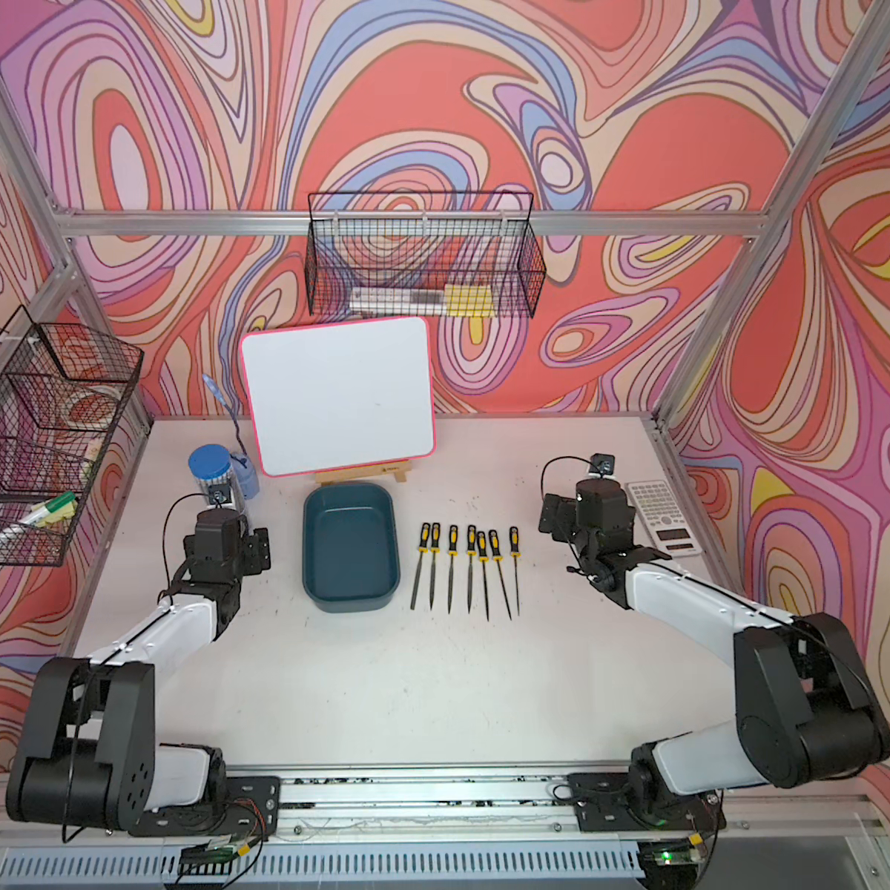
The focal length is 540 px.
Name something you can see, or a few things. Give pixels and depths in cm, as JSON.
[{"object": "yellow item in basket", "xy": [473, 297], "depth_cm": 92.4}, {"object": "white board pink frame", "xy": [347, 395], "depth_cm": 104.5}]
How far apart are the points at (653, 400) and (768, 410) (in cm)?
31.8
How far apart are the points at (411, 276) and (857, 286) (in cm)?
66.6
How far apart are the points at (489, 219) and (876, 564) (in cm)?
74.0
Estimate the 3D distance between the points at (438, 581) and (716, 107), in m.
0.847
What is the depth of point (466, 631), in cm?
91.1
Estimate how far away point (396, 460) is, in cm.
109.1
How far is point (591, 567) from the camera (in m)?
0.693
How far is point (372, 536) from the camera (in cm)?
102.2
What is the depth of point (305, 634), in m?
0.921
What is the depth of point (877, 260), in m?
0.726
